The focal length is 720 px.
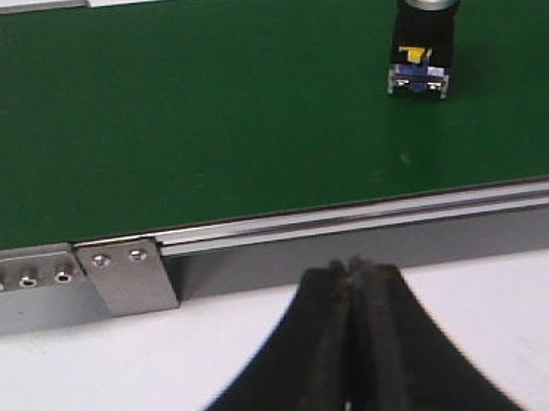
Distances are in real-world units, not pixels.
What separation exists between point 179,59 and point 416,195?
145mm

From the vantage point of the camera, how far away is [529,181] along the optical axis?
1.066 ft

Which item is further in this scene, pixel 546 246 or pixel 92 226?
pixel 546 246

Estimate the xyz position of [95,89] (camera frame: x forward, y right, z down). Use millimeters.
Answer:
(374, -90, -59)

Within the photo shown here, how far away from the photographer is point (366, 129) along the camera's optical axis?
347 mm

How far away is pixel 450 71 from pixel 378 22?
0.051 m

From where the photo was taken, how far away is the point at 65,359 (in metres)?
0.372

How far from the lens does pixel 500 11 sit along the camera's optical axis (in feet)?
1.257

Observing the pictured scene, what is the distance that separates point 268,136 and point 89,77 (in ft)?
0.330

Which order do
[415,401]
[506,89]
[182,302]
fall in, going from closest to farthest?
[415,401], [506,89], [182,302]

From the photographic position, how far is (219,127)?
13.97 inches

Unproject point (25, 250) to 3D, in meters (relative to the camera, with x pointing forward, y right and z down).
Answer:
(0.324, -0.105, 0.018)

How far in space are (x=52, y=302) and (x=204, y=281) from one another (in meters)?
0.076

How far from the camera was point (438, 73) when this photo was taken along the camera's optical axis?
334 millimetres

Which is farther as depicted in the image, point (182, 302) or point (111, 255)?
point (182, 302)

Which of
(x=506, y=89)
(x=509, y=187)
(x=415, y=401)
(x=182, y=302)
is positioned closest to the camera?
(x=415, y=401)

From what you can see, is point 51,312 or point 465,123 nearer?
point 465,123

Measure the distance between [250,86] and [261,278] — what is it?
3.97 inches

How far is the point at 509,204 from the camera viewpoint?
0.335 metres

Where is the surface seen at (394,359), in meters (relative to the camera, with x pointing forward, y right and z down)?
(0.084, 0.014, 0.018)

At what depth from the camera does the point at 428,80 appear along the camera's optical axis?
34.1 centimetres

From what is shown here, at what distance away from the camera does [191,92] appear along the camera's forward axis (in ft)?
1.208

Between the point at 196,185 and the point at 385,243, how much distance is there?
0.379 feet
